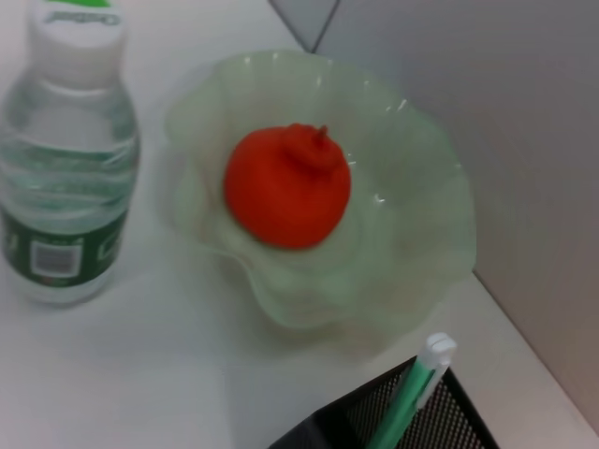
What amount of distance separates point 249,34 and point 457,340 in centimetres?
30.5

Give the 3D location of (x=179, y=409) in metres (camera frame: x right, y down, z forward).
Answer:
(-0.069, 0.100, 0.310)

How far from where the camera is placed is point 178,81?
1.425ft

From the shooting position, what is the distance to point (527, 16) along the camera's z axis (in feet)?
1.143

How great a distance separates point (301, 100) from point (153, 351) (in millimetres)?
208

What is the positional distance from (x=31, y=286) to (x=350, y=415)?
16.9 centimetres

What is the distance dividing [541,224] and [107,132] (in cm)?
29.2

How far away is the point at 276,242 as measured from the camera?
0.372m

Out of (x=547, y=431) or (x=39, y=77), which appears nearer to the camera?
(x=39, y=77)

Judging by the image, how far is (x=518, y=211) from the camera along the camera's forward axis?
39.9 cm

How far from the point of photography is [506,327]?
42.7cm

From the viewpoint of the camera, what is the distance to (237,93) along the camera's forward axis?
0.384m

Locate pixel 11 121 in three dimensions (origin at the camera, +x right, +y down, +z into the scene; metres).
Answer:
(-0.111, -0.040, 0.217)

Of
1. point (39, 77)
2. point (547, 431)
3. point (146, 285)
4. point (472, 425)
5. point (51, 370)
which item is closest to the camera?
point (39, 77)

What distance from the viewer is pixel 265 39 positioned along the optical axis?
496mm

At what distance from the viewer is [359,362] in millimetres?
365

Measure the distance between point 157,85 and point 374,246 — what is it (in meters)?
0.201

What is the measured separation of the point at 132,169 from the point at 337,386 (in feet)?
0.613

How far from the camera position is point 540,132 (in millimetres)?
367

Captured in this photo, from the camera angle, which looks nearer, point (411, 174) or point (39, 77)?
point (39, 77)

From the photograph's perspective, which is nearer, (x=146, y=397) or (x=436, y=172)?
(x=146, y=397)

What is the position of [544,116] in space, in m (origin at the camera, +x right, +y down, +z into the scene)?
(0.151, -0.069, 0.362)

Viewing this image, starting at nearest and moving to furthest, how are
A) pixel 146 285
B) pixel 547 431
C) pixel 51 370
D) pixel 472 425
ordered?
pixel 472 425 < pixel 51 370 < pixel 146 285 < pixel 547 431
